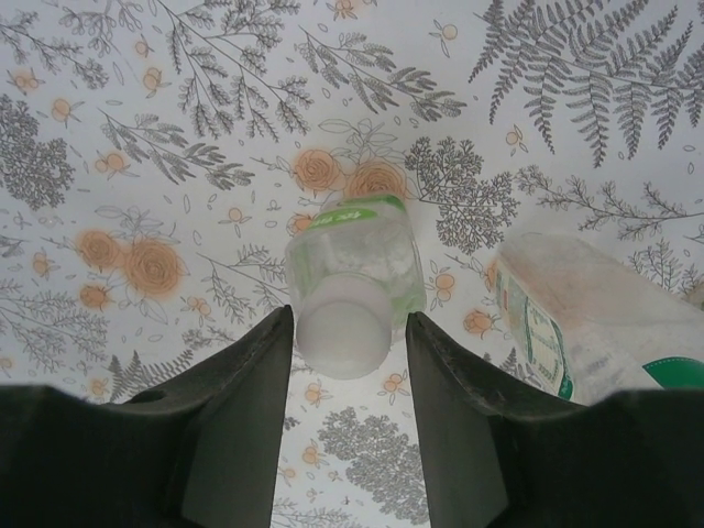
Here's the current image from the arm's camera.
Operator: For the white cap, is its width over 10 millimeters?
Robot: yes
